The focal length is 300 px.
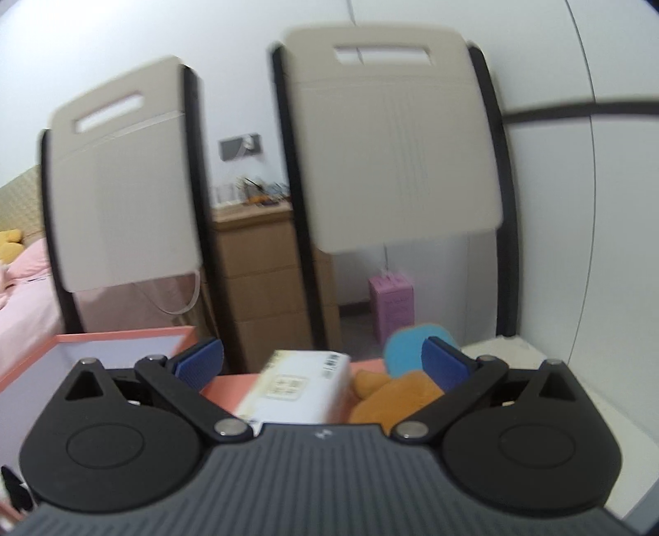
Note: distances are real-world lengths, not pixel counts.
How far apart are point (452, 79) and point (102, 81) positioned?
155.0 centimetres

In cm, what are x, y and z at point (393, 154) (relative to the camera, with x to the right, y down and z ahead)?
(10.0, -15.1, 38.9)

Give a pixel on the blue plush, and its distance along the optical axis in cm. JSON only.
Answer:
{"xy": [407, 349], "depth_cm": 30.2}

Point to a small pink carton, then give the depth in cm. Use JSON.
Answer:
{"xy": [391, 305], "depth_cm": 108.9}

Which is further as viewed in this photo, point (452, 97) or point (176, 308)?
point (176, 308)

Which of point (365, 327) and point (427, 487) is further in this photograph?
point (365, 327)

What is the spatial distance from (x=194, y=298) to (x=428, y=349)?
0.917 metres

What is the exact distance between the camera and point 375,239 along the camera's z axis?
40.7 cm

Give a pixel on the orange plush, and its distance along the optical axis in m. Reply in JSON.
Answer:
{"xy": [395, 400], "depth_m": 0.214}

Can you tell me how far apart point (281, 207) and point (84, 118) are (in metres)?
0.616

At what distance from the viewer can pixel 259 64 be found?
1.104m

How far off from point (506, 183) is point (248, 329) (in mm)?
817

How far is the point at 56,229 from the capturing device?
0.391 metres

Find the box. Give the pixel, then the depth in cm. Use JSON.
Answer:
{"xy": [123, 336], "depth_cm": 39.1}

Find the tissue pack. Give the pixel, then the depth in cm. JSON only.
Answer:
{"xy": [300, 388], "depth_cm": 27.3}

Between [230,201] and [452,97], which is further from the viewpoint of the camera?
[230,201]

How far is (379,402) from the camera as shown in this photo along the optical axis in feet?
0.730

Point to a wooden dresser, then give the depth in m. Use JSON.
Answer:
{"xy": [263, 284], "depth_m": 0.911}

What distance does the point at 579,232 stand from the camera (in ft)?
0.942

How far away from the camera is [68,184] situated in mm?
378

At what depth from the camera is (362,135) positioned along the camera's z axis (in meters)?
0.382

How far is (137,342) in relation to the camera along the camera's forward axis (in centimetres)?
39.2

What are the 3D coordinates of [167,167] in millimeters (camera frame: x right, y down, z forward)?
(-215, -140, 383)
